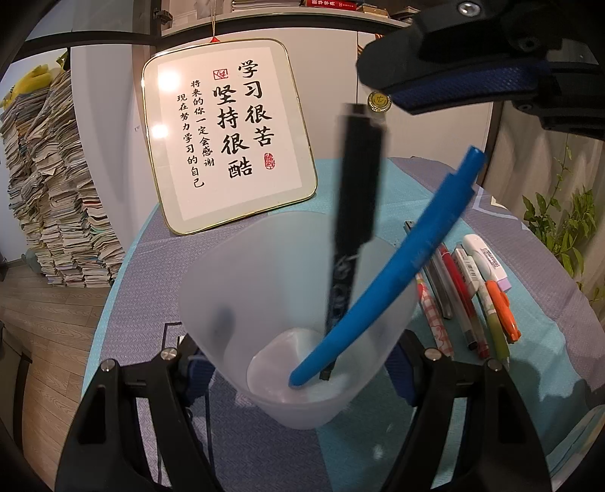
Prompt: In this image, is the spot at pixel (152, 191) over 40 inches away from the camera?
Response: No

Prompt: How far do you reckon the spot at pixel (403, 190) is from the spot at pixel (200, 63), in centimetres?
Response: 33.3 centimetres

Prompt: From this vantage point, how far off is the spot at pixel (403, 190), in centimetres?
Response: 31.8 centimetres

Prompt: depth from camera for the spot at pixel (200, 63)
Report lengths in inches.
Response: 7.7 inches

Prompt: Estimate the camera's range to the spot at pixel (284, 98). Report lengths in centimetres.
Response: 24.8 centimetres

